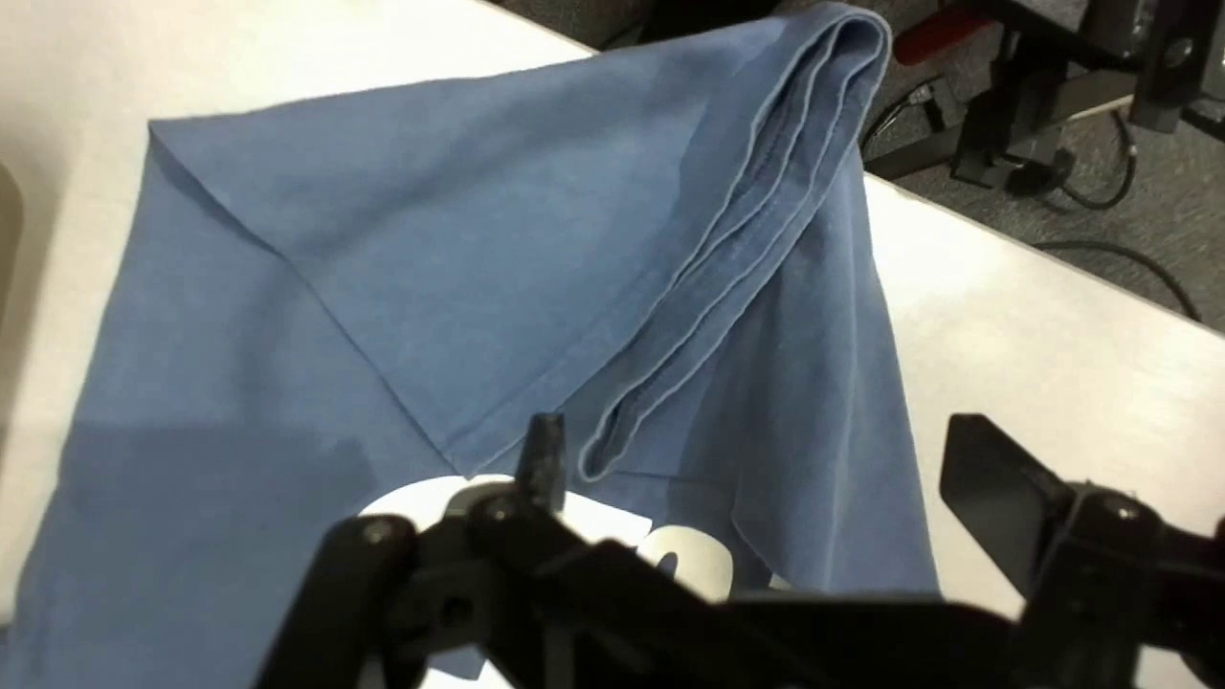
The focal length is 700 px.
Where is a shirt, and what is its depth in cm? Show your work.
Location: (412, 238)
Endpoints: (74, 410), (884, 297)
Size in pixels = sqrt((884 - 74)**2 + (410 - 297)**2) = 818 px
Actual size ~ 34.8 cm
Distance = focal length * actual size / size in pixels = 700 * 34.8 / 818 = 29.8 cm
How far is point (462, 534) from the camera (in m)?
0.113
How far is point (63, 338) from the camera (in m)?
0.286
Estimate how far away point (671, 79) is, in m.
0.290
